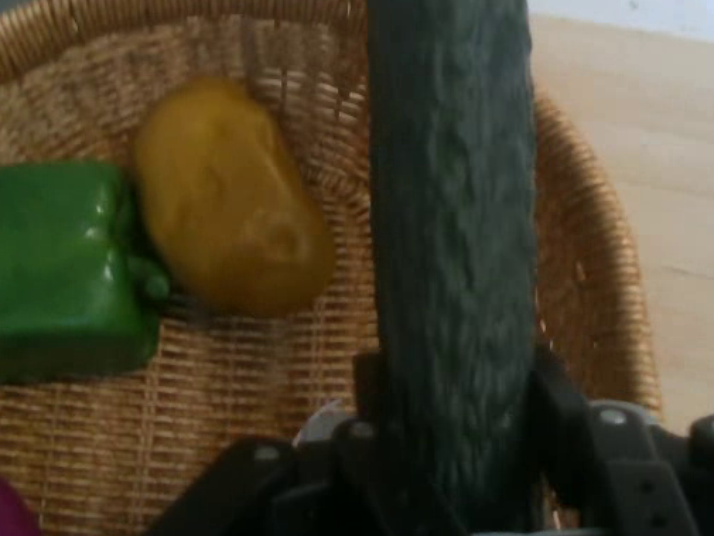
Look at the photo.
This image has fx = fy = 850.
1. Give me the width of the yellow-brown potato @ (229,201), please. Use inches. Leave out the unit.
2.2
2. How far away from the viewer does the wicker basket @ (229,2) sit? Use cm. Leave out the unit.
29.3
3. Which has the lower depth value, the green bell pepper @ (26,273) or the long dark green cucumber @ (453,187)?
long dark green cucumber
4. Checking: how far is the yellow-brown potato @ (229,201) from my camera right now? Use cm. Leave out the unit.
27.6
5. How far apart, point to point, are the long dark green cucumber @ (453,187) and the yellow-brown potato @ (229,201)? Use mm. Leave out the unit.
139
